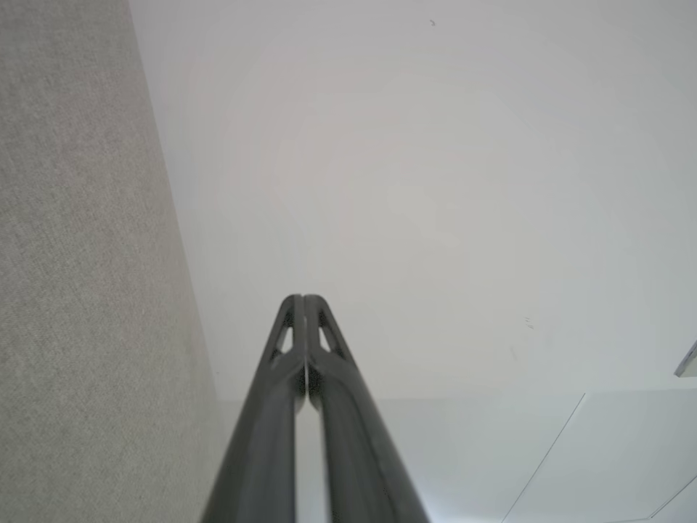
Query: Taking depth into account, what's the distance between the spot at pixel x=120, y=355 and the spot at pixel x=94, y=349, in m?
Result: 0.03m.
Query: What's the z-distance of the spot at pixel x=120, y=355 from the camera?
1: 0.25m 2: 0.36m
Result: 1: 0.25m
Query: The spot at pixel x=12, y=243 and the spot at pixel x=108, y=396: which of them is farther from the lens?
1: the spot at pixel x=108, y=396 2: the spot at pixel x=12, y=243
Result: 1: the spot at pixel x=108, y=396
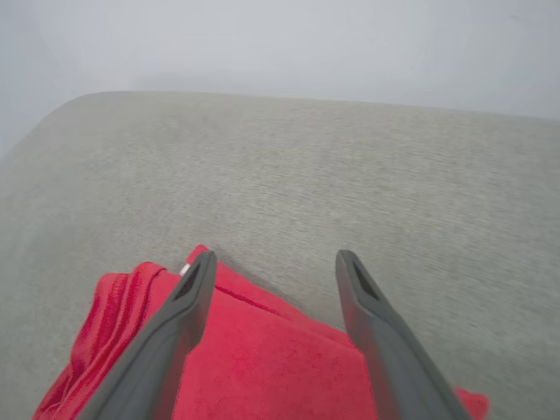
Query: Taking depth into account, what's the distance between the spot at pixel x=121, y=44 and the spot at pixel x=37, y=307?
1: 1.09m 2: 0.59m 3: 1.99m 4: 3.65m
Result: 2: 0.59m
Query: What's the z-distance of the spot at pixel x=123, y=55 from the camera?
1: 0.65m 2: 0.29m 3: 0.43m
Result: 1: 0.65m
Query: The spot at pixel x=13, y=218 and the spot at pixel x=37, y=307: which of them is farther from the lens?
1: the spot at pixel x=13, y=218 2: the spot at pixel x=37, y=307
Result: 1: the spot at pixel x=13, y=218
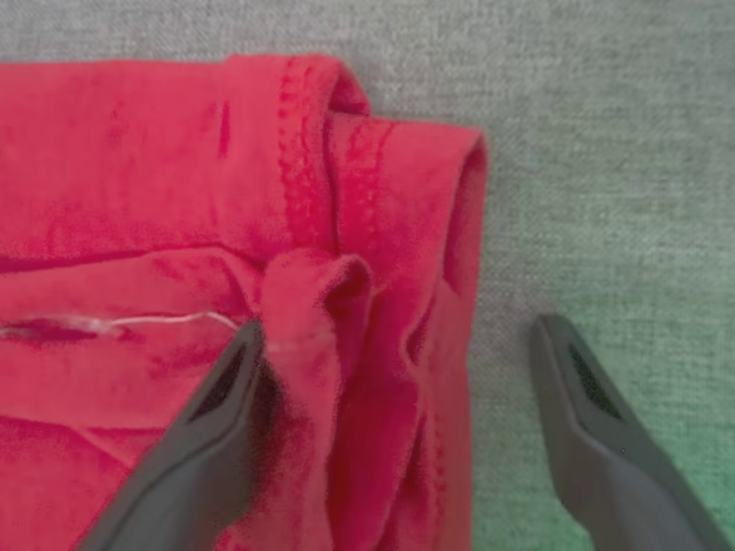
Query: Taking depth into account, what's the distance between the spot at pixel x=442, y=382 and the spot at pixel x=481, y=58?
1: 0.05m 2: 0.10m 3: 0.21m 4: 0.41m
Result: 1: 0.05m
Query: What's the z-distance of the spot at pixel x=172, y=165 from the camera?
1: 0.19m 2: 0.10m
Result: 2: 0.10m
